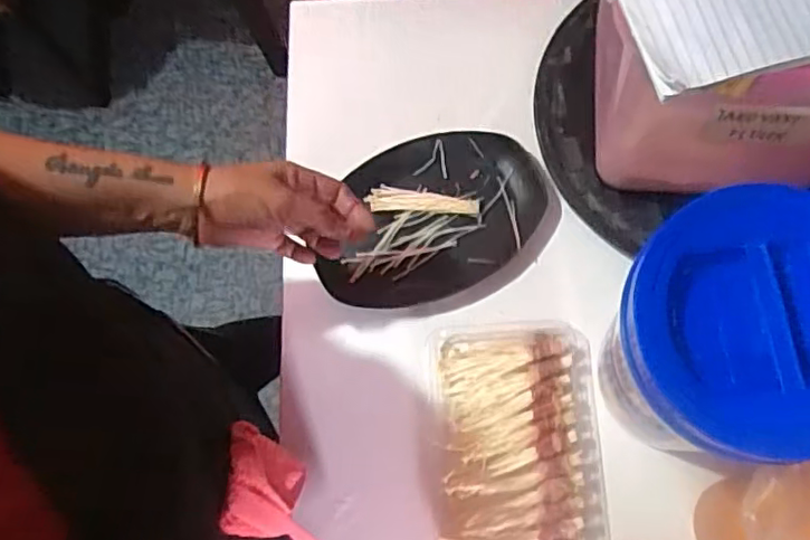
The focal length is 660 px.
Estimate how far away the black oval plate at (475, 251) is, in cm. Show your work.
Opposite edges: (317, 275), (538, 163)
Physical size ≈ 23.8 cm
Size in pixels = √((538 − 317)² + (275 − 163)²) = 248 px
Distance from the camera = focal length × physical size / size in pixels = 660 × 23.8 / 248 = 63.3 cm
